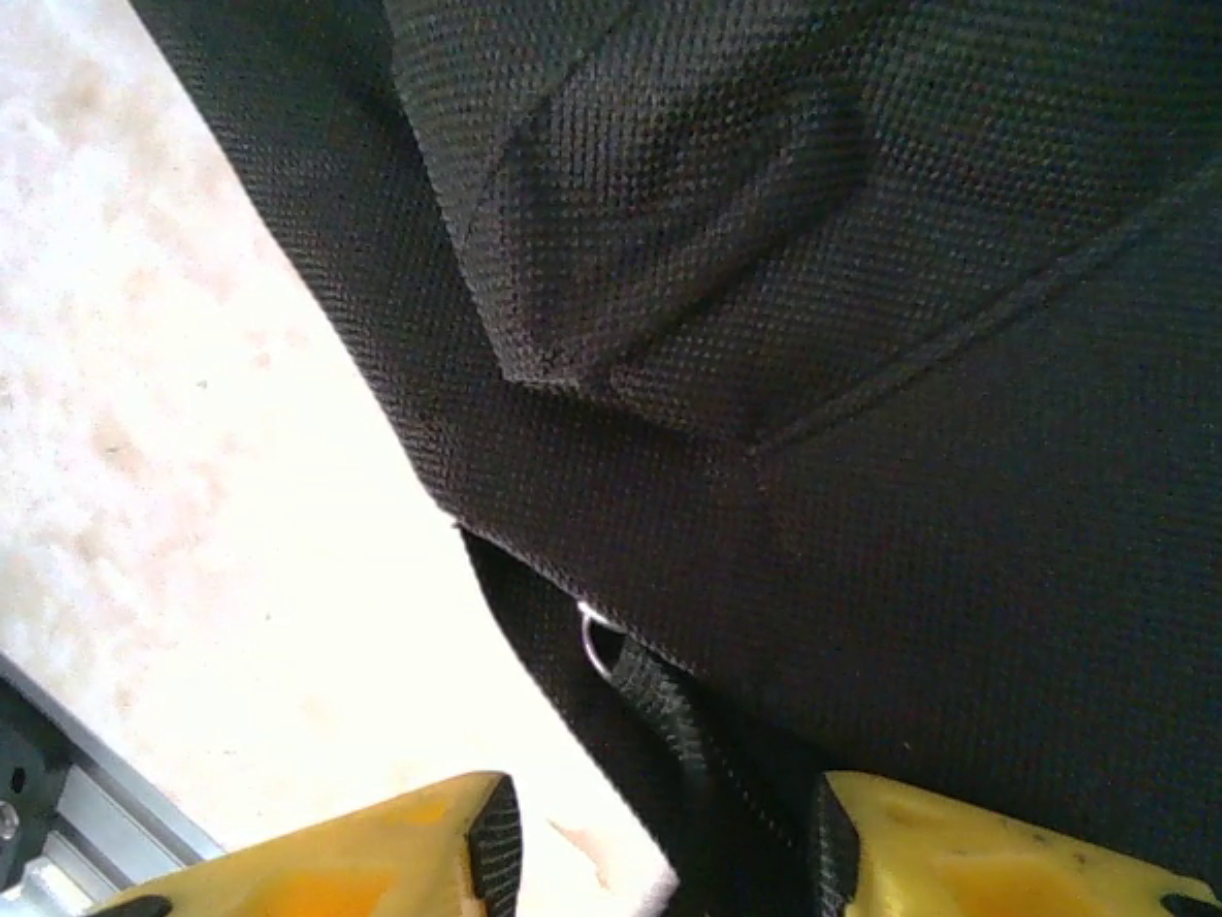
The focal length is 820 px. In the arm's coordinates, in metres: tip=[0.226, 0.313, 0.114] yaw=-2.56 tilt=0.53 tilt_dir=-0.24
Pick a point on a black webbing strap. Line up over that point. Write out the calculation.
Black webbing strap: pixel (702, 783)
Going straight down, the gripper lands at: (680, 795)
Gap right in the image ~ 0.003 m
Gap up in the image ~ 0.003 m
Image right, in the arm's axes = (cos(yaw), sin(yaw)) = (cos(-2.56), sin(-2.56)) = (-0.836, -0.549)
Image up, in the arm's axes = (-sin(yaw), cos(yaw)) = (0.549, -0.836)
Move = gap right * image right + gap up * image up = 0.003 * (-0.836, -0.549) + 0.003 * (0.549, -0.836) = (-0.001, -0.004) m
Target = tip + move = (0.226, 0.313) + (-0.001, -0.004) = (0.225, 0.309) m
Length of the move = sqrt((-0.001)**2 + (-0.004)**2) = 0.004 m
Lined up to begin with (within 0.02 m)? 0.004 < 0.02, so yes
